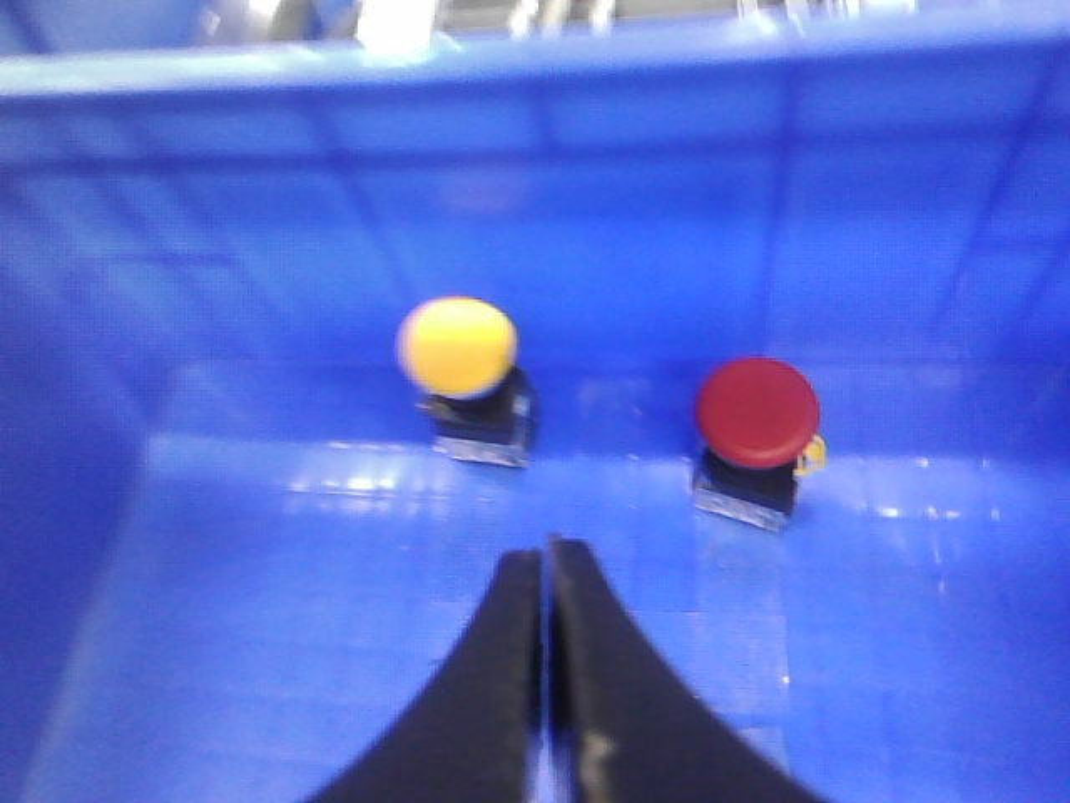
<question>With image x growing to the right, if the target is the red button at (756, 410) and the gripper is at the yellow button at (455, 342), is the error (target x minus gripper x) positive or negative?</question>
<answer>positive</answer>
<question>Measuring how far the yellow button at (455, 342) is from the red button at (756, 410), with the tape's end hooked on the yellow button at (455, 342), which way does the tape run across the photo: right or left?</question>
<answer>right</answer>
